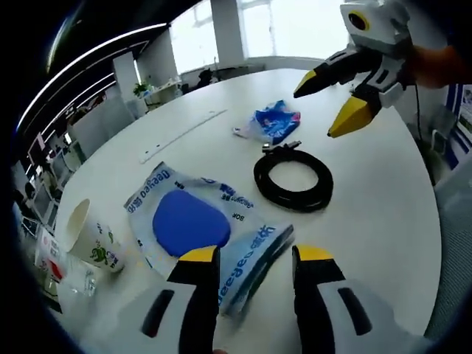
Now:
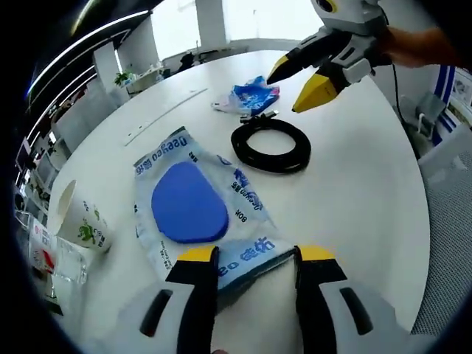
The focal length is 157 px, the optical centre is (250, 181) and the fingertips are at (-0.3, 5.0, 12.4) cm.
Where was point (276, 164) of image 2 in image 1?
[298, 201]
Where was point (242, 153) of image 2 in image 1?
[264, 186]
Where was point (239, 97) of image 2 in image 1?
[260, 123]
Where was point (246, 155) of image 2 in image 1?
[268, 190]
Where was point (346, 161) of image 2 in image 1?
[366, 196]
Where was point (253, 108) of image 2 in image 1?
[274, 136]
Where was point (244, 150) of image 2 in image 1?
[266, 183]
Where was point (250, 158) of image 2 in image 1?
[272, 193]
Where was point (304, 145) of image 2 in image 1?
[327, 181]
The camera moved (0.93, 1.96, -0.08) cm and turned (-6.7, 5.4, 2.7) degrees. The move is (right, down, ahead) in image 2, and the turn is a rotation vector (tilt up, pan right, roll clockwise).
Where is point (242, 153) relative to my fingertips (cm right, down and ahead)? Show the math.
Match in image 1: (264, 186)
Lens distortion: too large to triangulate
Depth by eye: about 18.5 cm
Right of the camera: about -1.0 cm
Down from the camera: about -3.5 cm
Offset = (right, down, depth) - fingertips = (-1.0, -3.5, 18.5) - (-0.3, 5.0, 12.4) = (-0.7, -8.5, 6.1) cm
If I closed now, would that point be between the fingertips? no
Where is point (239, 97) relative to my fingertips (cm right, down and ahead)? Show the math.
Match in image 1: (260, 123)
Lens distortion: small
Without the rotation = (260, 123) rotated by (6.7, -5.4, -2.7) degrees = (242, 101)
Shift in y = 101 - 97 = 4 px, too small to triangulate
Depth by eye: about 26.8 cm
Right of the camera: about -2.2 cm
Down from the camera: about -16.1 cm
Offset = (right, down, depth) - fingertips = (-2.2, -16.1, 26.8) - (-0.3, 5.0, 12.4) = (-1.9, -21.1, 14.4) cm
If I closed now, would that point be between the fingertips? no
